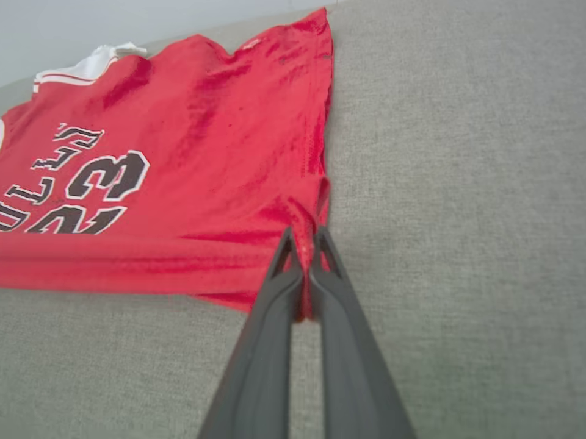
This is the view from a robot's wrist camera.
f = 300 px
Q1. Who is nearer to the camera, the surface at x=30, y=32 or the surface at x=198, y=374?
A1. The surface at x=198, y=374.

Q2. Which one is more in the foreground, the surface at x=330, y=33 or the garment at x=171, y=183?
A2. The garment at x=171, y=183.

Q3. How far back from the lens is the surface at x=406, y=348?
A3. 13.7 cm.

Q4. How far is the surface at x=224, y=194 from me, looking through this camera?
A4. 20.2 cm.

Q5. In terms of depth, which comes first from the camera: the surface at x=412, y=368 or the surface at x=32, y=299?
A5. The surface at x=412, y=368.

